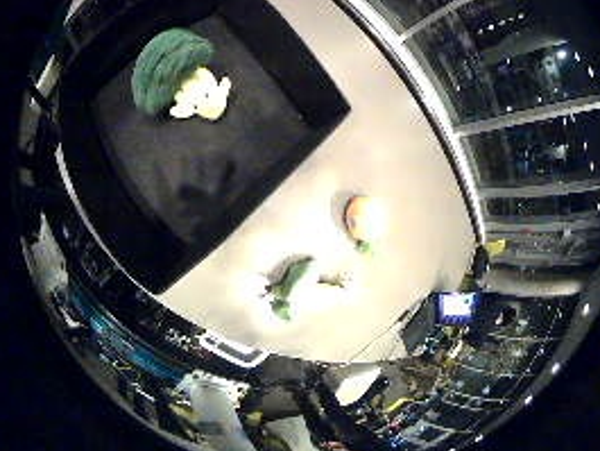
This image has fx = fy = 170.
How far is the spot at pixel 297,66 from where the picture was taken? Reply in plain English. 197 mm from the camera.
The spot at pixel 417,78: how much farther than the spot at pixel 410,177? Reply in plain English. Approximately 408 mm.
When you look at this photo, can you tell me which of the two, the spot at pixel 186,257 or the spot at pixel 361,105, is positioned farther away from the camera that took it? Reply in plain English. The more distant is the spot at pixel 361,105.
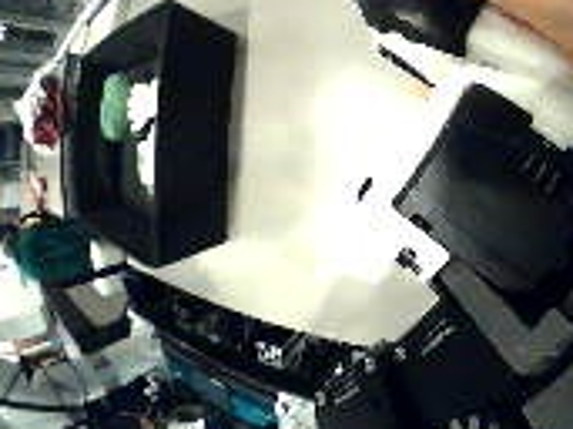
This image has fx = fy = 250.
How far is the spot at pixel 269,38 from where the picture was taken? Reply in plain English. 328 mm from the camera.
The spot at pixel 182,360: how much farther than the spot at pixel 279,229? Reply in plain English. Approximately 138 mm.
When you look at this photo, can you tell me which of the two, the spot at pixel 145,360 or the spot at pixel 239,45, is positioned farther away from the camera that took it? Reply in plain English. The more distant is the spot at pixel 145,360.
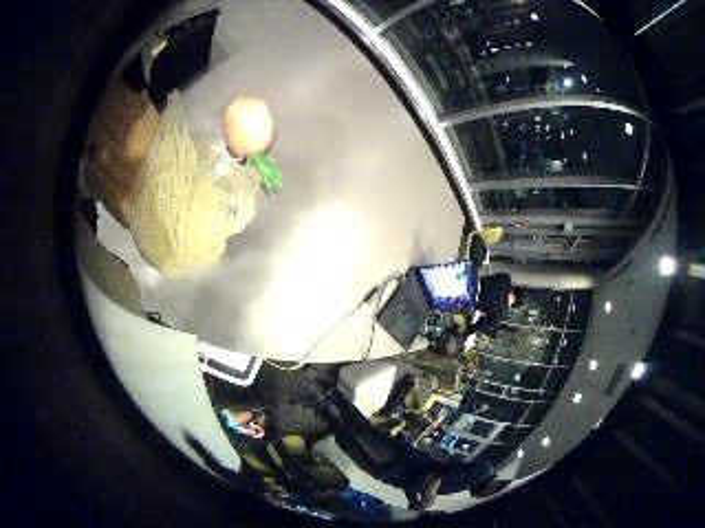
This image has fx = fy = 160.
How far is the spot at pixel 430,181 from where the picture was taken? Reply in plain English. 756 mm from the camera.
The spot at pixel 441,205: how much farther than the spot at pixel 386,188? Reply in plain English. Approximately 305 mm.
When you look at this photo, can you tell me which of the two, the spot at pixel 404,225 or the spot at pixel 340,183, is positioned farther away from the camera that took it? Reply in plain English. The more distant is the spot at pixel 404,225.
